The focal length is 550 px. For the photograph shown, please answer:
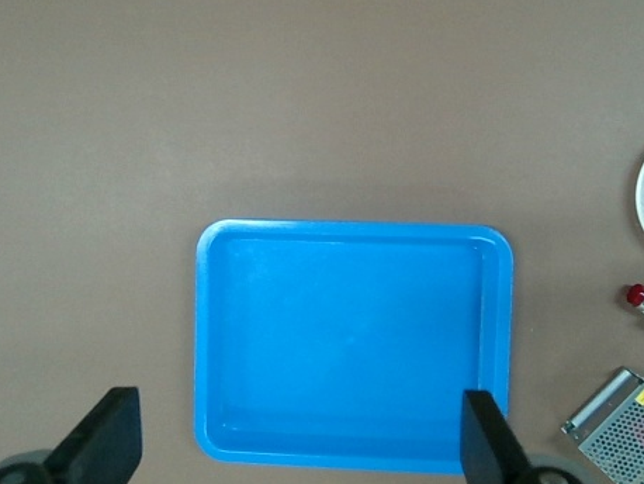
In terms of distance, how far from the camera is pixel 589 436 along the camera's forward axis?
1.860 feet

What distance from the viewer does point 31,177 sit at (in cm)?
62.4

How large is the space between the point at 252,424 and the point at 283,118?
34.4cm

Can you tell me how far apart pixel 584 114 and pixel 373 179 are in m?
0.239

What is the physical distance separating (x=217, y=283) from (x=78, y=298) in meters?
0.166

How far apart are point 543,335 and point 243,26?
18.73 inches

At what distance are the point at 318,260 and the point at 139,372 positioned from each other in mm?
241

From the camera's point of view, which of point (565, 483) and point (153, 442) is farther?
point (153, 442)

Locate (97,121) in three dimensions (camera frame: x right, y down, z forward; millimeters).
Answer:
(-254, -136, 614)

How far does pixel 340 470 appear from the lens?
0.623 m

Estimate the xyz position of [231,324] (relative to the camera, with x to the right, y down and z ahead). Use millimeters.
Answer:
(-101, 91, 618)

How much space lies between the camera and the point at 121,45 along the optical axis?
1.990ft

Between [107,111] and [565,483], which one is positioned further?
[107,111]

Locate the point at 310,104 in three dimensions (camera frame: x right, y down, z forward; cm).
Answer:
(-1.3, -15.2, 59.7)

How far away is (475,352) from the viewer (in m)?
0.602

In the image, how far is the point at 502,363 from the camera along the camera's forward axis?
57.3 cm

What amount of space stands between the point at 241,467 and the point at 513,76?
20.92 inches

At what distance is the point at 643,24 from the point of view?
566mm

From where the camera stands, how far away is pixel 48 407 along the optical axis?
64.1cm

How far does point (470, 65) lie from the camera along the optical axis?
22.90 inches
